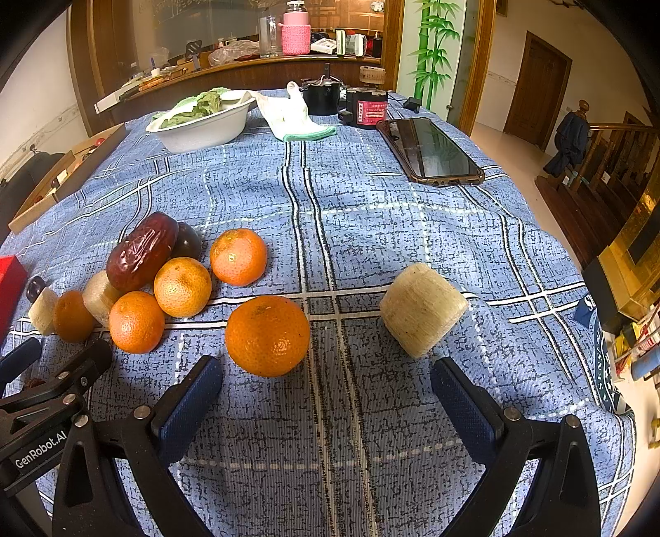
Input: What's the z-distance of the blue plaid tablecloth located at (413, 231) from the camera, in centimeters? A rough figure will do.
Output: 16cm
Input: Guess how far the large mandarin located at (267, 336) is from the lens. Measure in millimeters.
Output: 93mm
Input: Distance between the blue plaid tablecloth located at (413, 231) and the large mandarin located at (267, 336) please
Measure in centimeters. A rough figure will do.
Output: 11cm
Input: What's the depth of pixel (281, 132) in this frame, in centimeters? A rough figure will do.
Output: 25cm
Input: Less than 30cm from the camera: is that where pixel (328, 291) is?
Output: Yes
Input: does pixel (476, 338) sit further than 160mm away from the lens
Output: No
